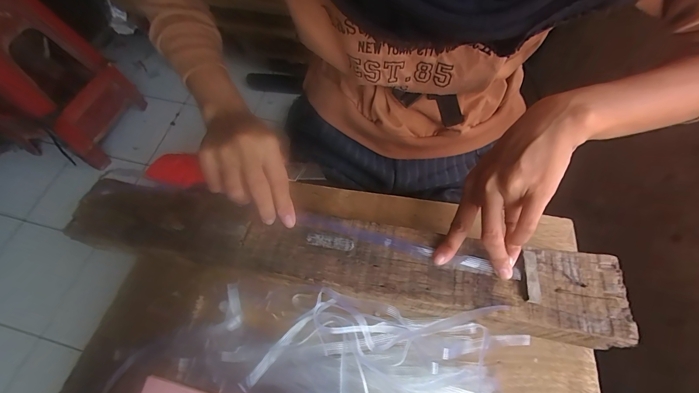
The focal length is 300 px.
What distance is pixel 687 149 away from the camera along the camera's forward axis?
351mm

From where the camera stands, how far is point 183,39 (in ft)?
1.02

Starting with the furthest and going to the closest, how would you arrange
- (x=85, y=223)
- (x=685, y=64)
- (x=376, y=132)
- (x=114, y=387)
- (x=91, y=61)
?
(x=91, y=61), (x=376, y=132), (x=85, y=223), (x=114, y=387), (x=685, y=64)

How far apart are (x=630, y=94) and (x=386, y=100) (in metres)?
0.22

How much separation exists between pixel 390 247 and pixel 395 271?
23 millimetres

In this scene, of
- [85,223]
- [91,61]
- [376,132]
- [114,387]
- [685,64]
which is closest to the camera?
[685,64]

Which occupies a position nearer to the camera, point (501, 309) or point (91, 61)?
point (501, 309)

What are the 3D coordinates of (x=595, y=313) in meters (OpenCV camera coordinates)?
(0.199, 0.094, 0.245)

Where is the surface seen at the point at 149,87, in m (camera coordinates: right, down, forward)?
(-0.803, -0.438, 1.218)

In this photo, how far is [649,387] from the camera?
32.7cm

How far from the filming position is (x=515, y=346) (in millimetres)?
281

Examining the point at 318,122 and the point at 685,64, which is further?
the point at 318,122

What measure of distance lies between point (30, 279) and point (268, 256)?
1.34 metres

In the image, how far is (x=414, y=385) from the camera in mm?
263

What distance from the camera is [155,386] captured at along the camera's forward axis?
241mm

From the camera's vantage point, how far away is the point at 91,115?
3.283 ft

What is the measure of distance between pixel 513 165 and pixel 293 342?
24.0 centimetres

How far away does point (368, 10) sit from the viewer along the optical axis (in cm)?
20.7

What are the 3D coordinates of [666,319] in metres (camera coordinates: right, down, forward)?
(0.343, 0.133, 0.328)

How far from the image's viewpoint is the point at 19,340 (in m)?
1.03

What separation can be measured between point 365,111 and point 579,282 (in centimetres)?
28.5

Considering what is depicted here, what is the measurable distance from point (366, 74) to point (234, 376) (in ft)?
0.99

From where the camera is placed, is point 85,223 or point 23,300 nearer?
point 85,223
